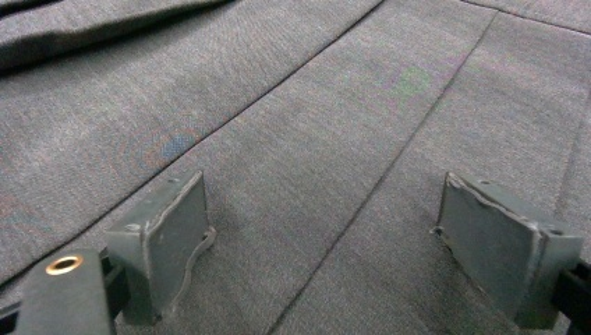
Prompt: camera to the skirt at pixel (314,126) distance pls
I need it in centimeters.
Response: 12.4 centimeters

Prompt: Please report the distance between the lens and pixel (432,207). I need it in centimeters.
Response: 10.6 centimeters

Prompt: Quick one: pixel (473,92) or pixel (92,177), which is farther out from the camera?
Response: pixel (473,92)

